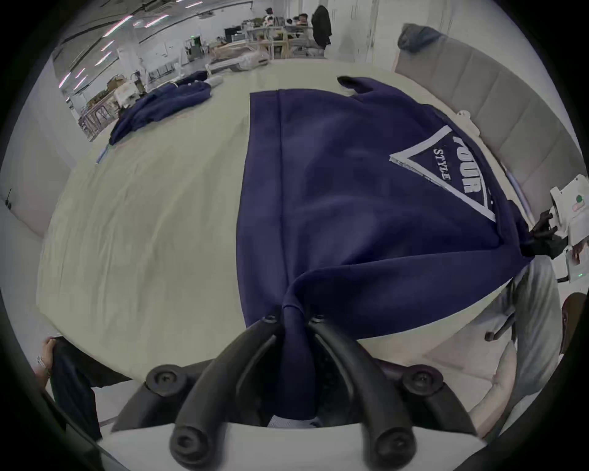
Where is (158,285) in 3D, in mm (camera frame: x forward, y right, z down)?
(142, -142, 51)

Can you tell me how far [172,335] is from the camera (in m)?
0.123

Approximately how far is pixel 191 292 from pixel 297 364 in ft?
0.391

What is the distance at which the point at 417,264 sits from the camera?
0.121 meters

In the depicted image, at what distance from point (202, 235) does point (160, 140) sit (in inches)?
11.08

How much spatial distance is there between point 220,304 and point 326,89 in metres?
0.486

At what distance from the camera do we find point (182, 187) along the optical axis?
194mm

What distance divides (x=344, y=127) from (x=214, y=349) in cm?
29.0

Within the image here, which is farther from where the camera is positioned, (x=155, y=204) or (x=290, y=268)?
(x=155, y=204)

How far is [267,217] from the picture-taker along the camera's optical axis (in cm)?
15.6

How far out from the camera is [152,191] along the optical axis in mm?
195

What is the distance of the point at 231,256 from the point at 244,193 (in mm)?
68

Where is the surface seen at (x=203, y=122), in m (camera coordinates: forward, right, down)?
(0.265, -0.180, -0.224)

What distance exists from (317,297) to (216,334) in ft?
0.307

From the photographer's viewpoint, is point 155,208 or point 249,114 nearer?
point 155,208

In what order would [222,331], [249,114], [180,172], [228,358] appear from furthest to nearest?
1. [249,114]
2. [180,172]
3. [222,331]
4. [228,358]

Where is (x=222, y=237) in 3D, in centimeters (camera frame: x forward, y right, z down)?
(16.4, -7.1, 0.1)

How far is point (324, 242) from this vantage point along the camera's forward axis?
0.141 metres

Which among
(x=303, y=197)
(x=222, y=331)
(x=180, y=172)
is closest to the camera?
(x=222, y=331)

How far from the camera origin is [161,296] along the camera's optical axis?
0.138m

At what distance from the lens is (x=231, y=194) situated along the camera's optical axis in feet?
0.609

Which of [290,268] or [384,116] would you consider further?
[384,116]

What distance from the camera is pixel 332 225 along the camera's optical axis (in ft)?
0.480
